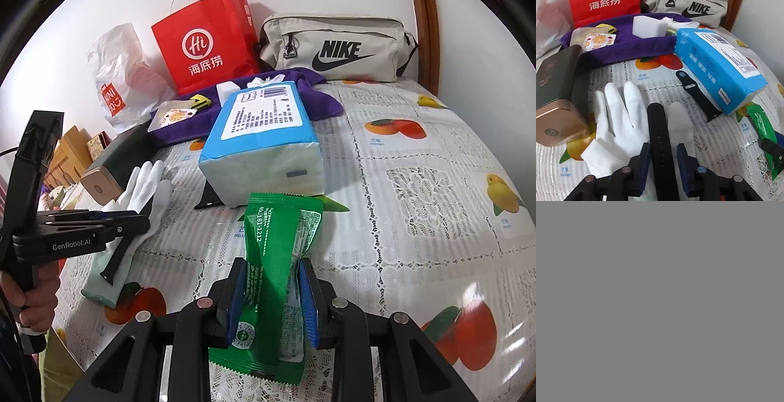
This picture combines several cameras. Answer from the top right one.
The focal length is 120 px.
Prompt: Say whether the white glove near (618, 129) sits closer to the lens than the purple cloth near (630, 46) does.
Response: yes

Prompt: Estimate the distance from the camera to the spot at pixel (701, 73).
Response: 17.8cm

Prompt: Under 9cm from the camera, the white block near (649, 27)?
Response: no

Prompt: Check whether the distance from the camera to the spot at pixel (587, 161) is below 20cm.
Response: yes

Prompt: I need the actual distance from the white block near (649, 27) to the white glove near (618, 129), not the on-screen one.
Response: 21.0cm

